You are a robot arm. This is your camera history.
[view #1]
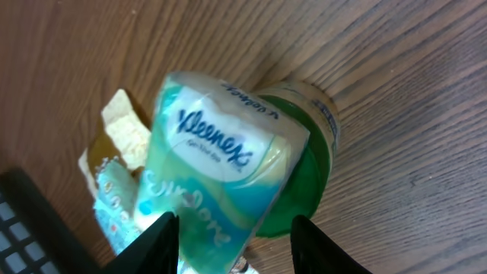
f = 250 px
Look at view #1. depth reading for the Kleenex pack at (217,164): 8 cm
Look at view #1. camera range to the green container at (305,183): 10 cm
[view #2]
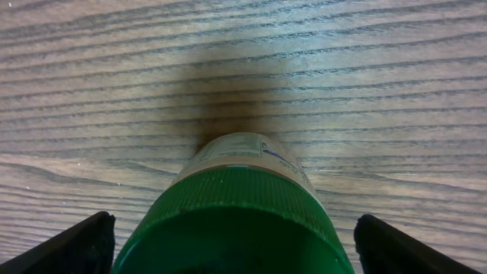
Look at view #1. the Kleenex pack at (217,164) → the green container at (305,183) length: 4 cm
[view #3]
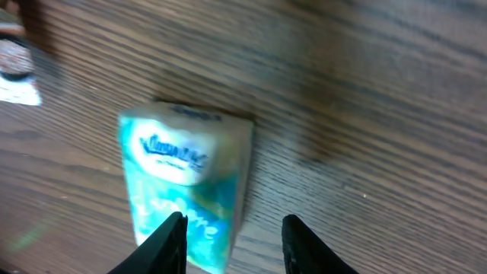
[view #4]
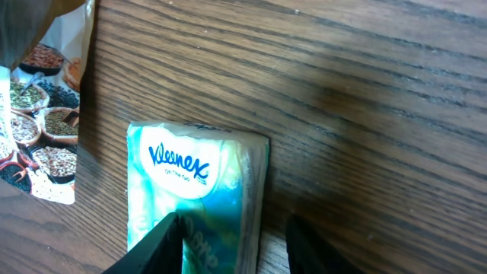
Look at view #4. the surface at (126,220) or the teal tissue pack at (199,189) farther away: the surface at (126,220)
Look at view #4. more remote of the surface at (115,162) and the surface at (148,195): the surface at (115,162)
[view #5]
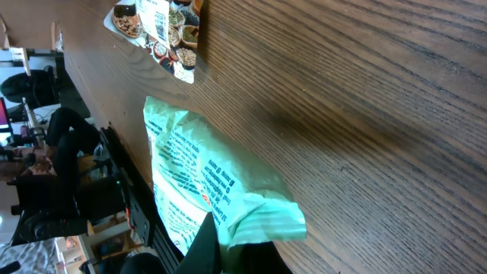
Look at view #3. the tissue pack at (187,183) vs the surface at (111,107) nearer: the tissue pack at (187,183)
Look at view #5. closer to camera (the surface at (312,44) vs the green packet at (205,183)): the green packet at (205,183)
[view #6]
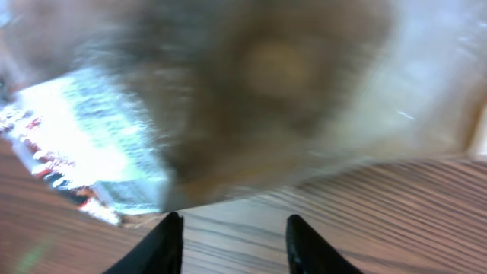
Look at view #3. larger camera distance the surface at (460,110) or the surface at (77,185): the surface at (77,185)
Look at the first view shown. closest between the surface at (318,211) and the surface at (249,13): the surface at (249,13)
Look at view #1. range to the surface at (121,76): 24 cm
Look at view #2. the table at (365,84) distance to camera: 13 cm
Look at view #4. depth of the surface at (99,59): 13 cm
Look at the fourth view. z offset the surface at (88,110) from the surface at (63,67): 2 cm
